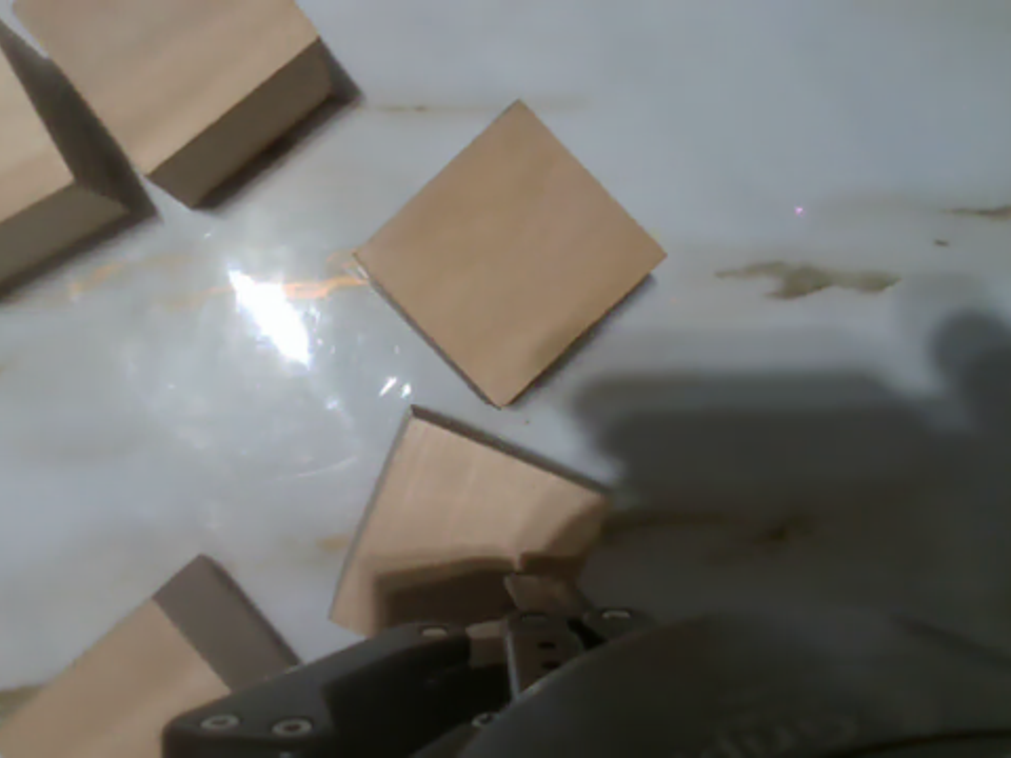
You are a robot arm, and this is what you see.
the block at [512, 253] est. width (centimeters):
6.0
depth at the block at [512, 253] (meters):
0.252
